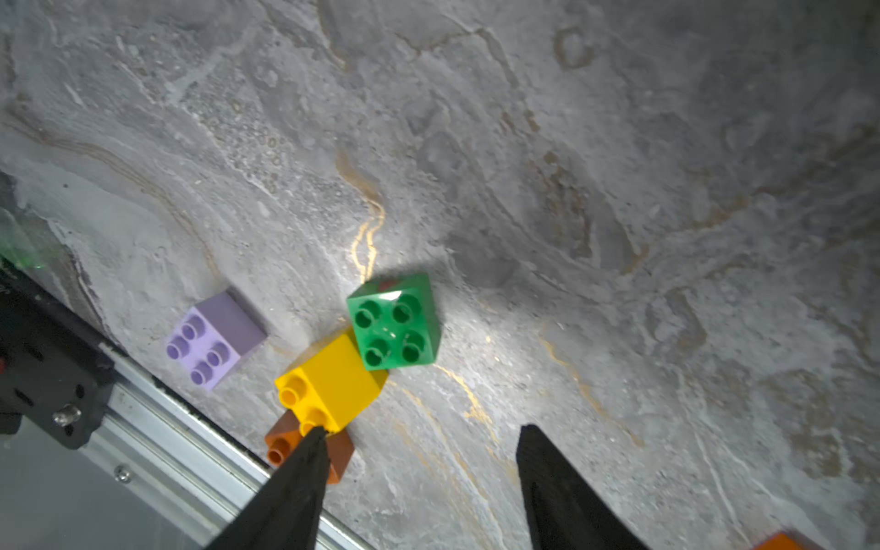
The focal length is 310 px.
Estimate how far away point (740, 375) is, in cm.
12.2
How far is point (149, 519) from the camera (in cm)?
21.3
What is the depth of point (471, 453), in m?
0.155
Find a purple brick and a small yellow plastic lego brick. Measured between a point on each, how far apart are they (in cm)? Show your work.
Purple brick: at (215, 337), depth ≈ 14.4 cm
Small yellow plastic lego brick: at (328, 388), depth ≈ 13.2 cm
Offset across the image ≈ 6.0 cm
Depth offset = 14.4 - 13.2 = 1.2 cm
Straight-line distance = √(offset across the image² + depth offset²) = √(6.0² + 1.2²) = 6.1 cm
